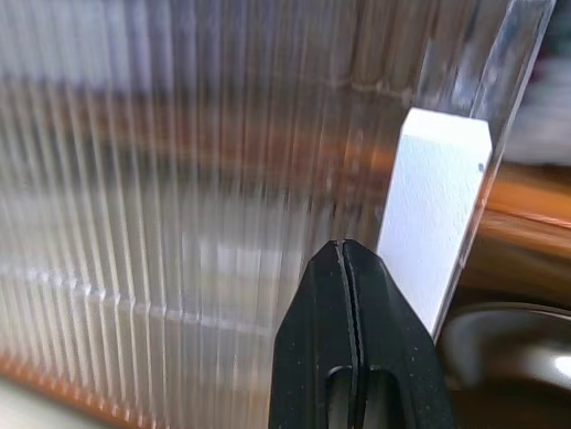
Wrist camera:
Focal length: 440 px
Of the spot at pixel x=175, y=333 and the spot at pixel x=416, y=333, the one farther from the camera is the spot at pixel x=175, y=333.
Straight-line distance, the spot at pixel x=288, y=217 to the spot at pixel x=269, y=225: 0.011 metres.
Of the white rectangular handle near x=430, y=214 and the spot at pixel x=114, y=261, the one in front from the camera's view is the white rectangular handle near x=430, y=214.
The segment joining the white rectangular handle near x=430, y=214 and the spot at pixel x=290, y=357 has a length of 0.049 metres.
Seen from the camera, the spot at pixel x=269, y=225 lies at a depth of 0.195 metres.
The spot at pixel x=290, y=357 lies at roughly 0.072 metres from the camera.
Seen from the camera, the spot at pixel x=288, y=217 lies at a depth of 0.188 metres.
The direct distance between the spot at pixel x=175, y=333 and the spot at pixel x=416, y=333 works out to 0.225 metres.
